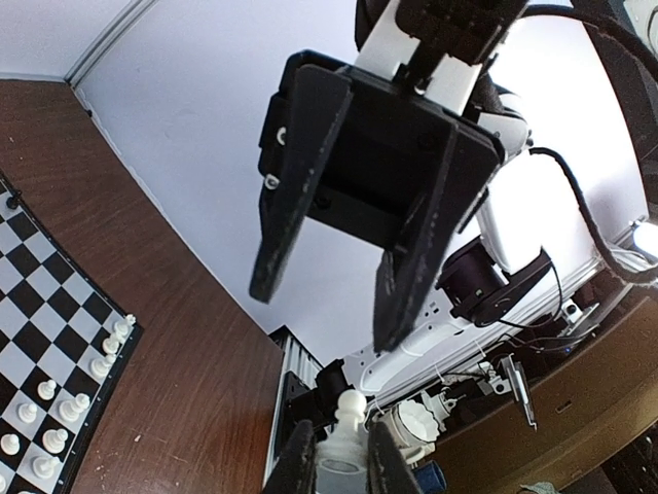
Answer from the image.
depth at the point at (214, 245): 25.7 inches
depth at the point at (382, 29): 4.9 inches
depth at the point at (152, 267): 18.6 inches
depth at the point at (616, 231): 25.8 inches
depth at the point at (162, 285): 18.6 inches
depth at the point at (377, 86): 4.7 inches
